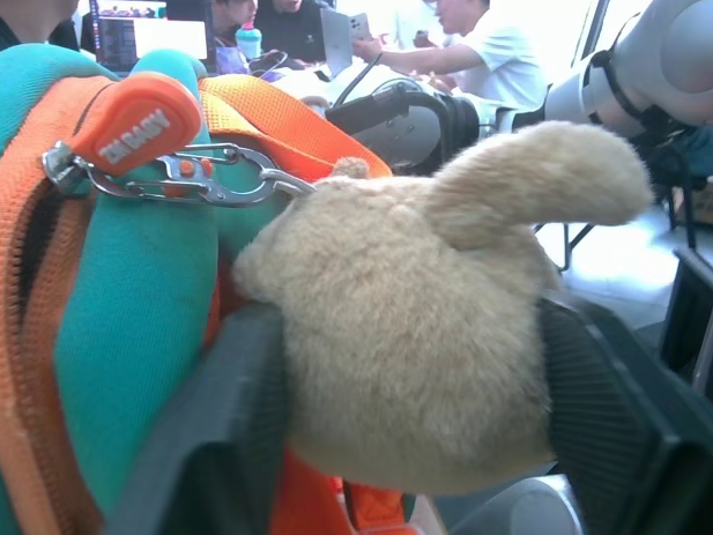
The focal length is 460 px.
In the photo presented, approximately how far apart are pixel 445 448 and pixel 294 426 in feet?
0.095

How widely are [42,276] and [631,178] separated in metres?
0.105

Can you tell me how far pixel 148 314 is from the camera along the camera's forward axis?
3.08 inches

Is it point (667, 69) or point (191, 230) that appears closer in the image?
point (191, 230)

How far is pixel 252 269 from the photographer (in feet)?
0.307

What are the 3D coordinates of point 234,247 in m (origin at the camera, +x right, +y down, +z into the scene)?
(-0.026, -0.004, 0.098)

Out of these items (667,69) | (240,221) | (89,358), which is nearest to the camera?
(89,358)

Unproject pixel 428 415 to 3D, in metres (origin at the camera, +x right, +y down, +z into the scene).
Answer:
(0.013, 0.026, 0.080)

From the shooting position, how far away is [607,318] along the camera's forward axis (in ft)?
0.256

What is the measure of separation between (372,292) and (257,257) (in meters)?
0.026

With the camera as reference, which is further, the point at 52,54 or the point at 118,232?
the point at 52,54

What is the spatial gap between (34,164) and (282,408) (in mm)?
63

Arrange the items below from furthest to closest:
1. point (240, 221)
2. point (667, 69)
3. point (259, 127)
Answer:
point (667, 69)
point (259, 127)
point (240, 221)

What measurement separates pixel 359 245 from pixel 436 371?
2.8 centimetres

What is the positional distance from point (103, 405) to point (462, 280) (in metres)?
0.064

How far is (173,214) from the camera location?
0.084 meters

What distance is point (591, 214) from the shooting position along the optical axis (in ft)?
0.267

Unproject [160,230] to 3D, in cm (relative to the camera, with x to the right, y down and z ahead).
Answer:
(-3.5, -0.7, 8.2)

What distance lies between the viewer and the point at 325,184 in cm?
10.0

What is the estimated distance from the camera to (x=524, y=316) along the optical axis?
0.083 metres

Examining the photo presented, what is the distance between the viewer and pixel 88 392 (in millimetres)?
71

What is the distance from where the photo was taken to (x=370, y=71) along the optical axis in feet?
1.104
